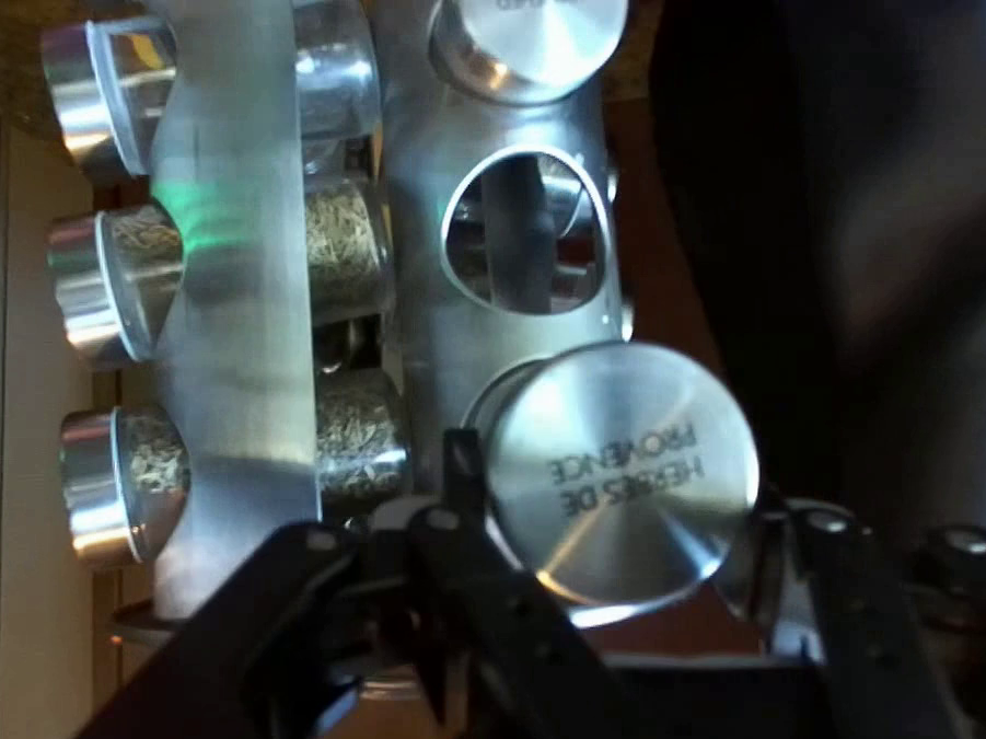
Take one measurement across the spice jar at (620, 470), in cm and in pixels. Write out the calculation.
True size ≈ 4.7 cm
Endpoints: (575, 348), (669, 602)
Size in pixels = √((669 - 575)² + (602 - 348)²) = 271 px
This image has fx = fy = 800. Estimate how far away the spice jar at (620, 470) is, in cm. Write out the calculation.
Distance = focal length · true size / size in pixels = 800 · 4.7 / 271 = 13.9 cm
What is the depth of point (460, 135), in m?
0.20
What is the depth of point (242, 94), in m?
0.20
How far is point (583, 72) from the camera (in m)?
0.19
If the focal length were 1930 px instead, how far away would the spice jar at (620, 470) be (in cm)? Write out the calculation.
Distance = focal length · true size / size in pixels = 1930 · 4.7 / 271 = 33.5 cm
